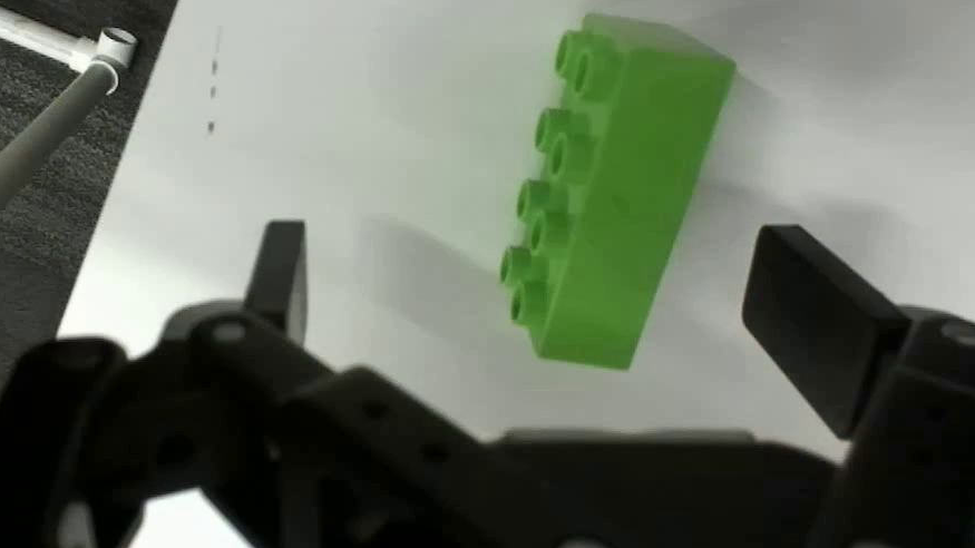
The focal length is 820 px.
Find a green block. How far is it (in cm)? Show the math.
Pixel: (627, 215)
Edge pixels: (537, 168), (683, 220)
Size in the image = √((683 - 537)² + (220 - 168)²) = 155 px
Actual size ≈ 3.0 cm
Distance = focal length · actual size / size in the image = 820 · 3.0 / 155 = 15.9 cm
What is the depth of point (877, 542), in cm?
7.0
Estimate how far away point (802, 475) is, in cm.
8.9
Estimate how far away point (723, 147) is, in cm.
18.3
